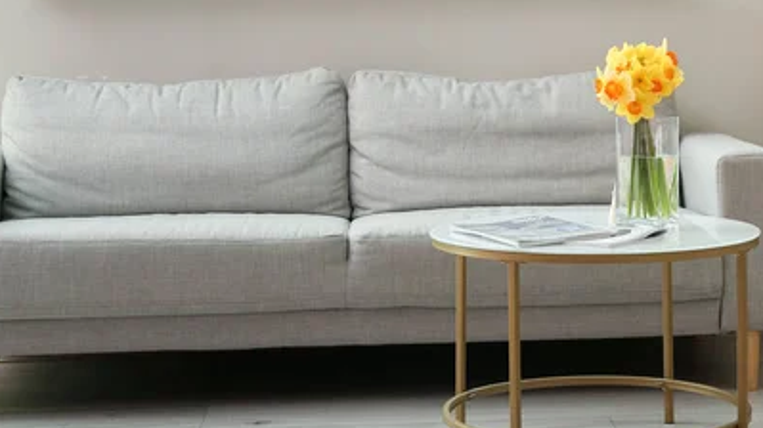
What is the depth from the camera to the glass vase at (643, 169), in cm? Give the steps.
Edges: (654, 116), (654, 223)
True size across the view ≈ 22.0 cm
Size in the image = 223 − 116 = 107 px
Focal length ≈ 1430 px
Depth = focal length × true size / size in the image = 1430 × 22.0 / 107 = 294.0 cm
